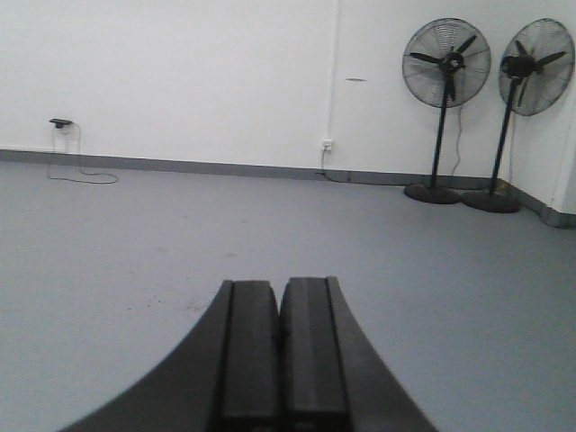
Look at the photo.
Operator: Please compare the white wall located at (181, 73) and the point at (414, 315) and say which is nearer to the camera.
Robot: The point at (414, 315) sits closer.
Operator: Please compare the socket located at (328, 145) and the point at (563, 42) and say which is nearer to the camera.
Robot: The point at (563, 42) sits closer.
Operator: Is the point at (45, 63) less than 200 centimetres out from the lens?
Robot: No.
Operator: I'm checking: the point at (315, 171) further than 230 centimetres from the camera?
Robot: Yes.
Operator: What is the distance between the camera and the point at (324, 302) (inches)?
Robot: Close to 5 inches.
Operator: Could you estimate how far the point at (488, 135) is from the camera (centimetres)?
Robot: I'd say 321 centimetres.
